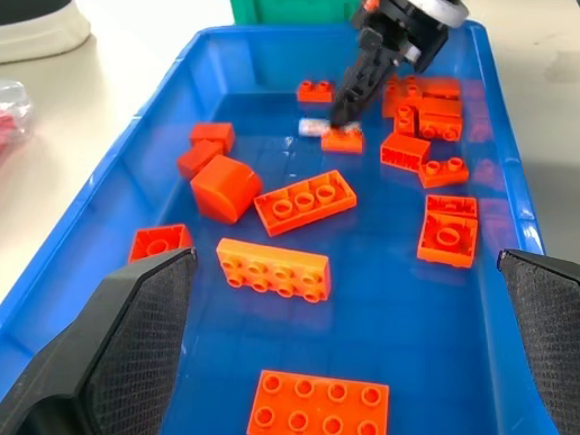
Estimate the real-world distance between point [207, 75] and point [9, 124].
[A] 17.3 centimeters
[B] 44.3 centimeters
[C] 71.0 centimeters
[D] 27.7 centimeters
A
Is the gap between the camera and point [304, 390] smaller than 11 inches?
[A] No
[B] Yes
B
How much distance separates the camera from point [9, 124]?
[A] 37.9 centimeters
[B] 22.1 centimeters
A
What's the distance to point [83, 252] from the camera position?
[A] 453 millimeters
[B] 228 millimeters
B
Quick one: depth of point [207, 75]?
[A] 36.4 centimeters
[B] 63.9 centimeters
A
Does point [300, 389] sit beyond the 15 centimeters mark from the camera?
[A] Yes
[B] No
A
